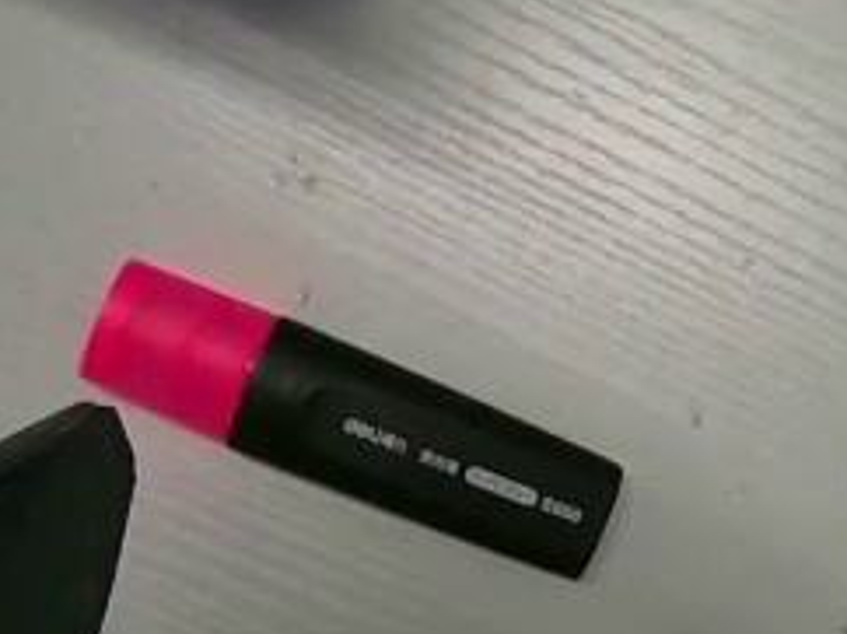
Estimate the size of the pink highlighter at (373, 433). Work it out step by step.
True size ~ 10.5 cm
Endpoints: (98, 311), (603, 536)
Apparent size = sqrt((603 - 98)**2 + (536 - 311)**2) = 553 px
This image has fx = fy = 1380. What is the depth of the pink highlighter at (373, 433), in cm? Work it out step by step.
Distance = focal length * true size / apparent size = 1380 * 10.5 / 553 = 26.2 cm
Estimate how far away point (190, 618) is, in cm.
27.3
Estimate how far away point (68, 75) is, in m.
0.280
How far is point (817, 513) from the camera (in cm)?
27.1
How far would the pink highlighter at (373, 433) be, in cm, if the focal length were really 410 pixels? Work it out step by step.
Distance = focal length * true size / apparent size = 410 * 10.5 / 553 = 7.8 cm
